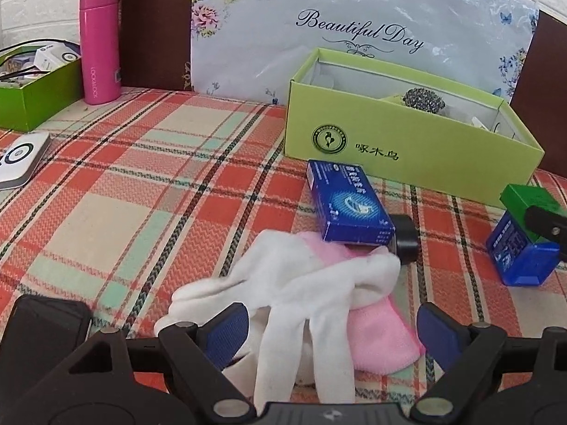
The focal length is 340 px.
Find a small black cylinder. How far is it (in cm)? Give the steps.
Location: (406, 240)
Edges: (404, 214), (404, 264)
Apparent size = 264 − 214 = 50 px
Real size ≈ 4.2 cm
Depth = focal length × real size ÷ apparent size = 340 × 4.2 ÷ 50 = 28.6 cm
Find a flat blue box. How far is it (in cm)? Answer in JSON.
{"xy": [349, 203], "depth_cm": 28.5}
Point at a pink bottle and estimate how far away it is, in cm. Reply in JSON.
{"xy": [99, 40], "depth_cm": 36.6}
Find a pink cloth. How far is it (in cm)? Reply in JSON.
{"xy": [383, 328], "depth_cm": 21.7}
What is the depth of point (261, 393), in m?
0.162
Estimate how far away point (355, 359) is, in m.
0.202
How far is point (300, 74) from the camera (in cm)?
33.8
